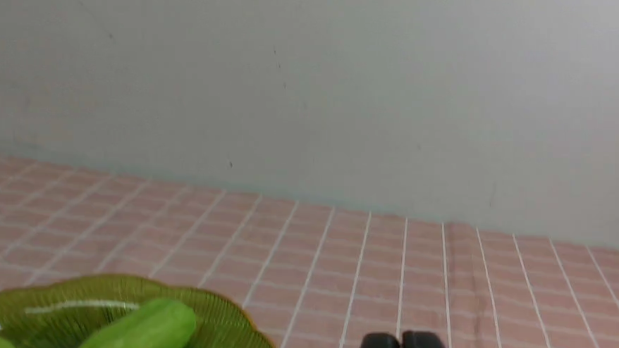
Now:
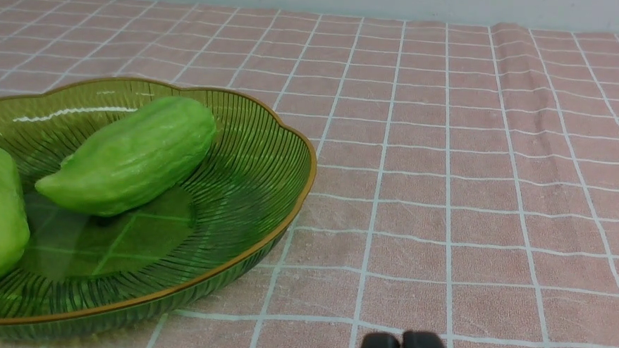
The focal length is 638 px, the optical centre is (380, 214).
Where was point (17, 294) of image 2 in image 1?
out of view
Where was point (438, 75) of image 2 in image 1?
[395, 271]
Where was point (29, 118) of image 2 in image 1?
[33, 308]
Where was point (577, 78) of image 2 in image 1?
[513, 282]
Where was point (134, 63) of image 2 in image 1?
[126, 243]
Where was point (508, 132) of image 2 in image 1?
[450, 335]
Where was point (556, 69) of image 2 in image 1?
[496, 272]
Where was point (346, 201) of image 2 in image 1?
out of view
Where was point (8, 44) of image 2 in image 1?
[14, 216]
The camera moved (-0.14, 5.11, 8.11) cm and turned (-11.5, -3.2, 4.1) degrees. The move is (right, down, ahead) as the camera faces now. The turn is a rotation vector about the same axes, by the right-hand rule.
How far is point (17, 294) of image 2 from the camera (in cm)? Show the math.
Match in image 1: out of view, so can't triangulate
Depth ~ 31.8 cm
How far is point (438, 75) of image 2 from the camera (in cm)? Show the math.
Match in image 1: (395, 271)
Lens distortion: small
Corrected for the turn = (395, 271) rotated by (11.5, 3.2, -4.1) degrees = (430, 140)
Shift in y = 140 - 75 = 65 px
Pixels from centre = 140 - 214 = -74 px
Depth = (focal length * move down - pixels from centre * move ahead) / shift = (638 * 5.11 - (-74) * 8.11) / 65 = (3260.18 - (-600.14)) / 65 = 3860.32 / 65 = 59.4 cm
